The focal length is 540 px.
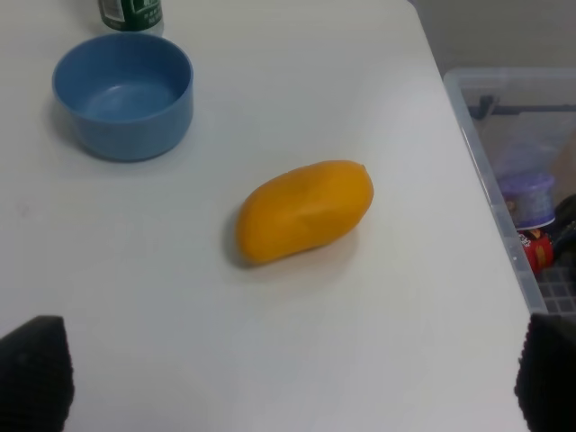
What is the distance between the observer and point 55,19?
0.592m

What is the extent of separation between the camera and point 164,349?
1.251ft

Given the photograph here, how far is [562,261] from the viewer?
2.180 ft

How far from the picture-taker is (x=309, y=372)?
0.378 meters

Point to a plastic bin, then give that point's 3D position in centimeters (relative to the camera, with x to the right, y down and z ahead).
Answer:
(504,118), at (24.9, -11.5, 62.3)

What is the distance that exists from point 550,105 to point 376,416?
431mm

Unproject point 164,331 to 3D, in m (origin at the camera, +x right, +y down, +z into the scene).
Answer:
(-0.087, 0.080, 0.389)

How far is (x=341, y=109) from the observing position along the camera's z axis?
537mm

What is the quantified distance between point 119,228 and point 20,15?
0.314m

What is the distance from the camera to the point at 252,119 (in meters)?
0.521

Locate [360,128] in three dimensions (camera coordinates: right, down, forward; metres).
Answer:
(0.072, -0.088, 0.523)

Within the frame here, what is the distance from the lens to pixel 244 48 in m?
0.584

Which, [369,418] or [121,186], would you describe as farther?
[121,186]

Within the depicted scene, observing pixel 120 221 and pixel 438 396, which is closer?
pixel 438 396

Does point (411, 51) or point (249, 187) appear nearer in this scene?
point (249, 187)

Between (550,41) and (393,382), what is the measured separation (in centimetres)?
54.1

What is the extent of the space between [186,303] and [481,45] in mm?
526

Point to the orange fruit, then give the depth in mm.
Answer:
[304, 210], 400 mm

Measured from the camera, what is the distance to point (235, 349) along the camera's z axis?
38.4 cm
